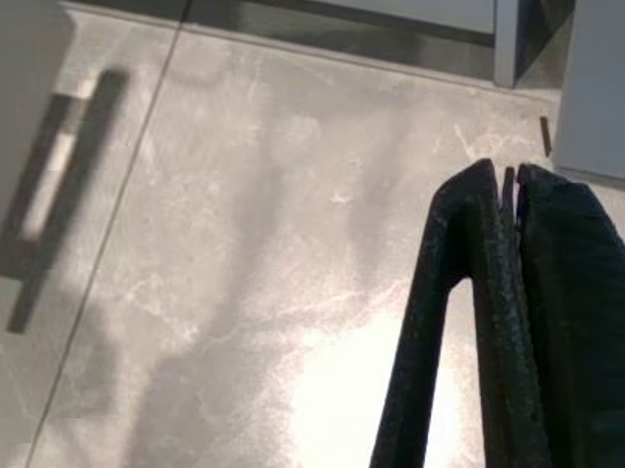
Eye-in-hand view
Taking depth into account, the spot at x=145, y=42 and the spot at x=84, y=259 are 22.7 cm apart.
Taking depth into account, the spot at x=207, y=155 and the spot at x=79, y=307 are 18.6 cm apart.
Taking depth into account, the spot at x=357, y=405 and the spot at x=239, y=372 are 11.3 cm apart.
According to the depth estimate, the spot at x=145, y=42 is 102.3 cm from the camera.
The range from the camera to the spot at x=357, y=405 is 89.5 cm.
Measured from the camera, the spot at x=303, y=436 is 89.6 cm away.
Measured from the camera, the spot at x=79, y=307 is 96.3 cm away.
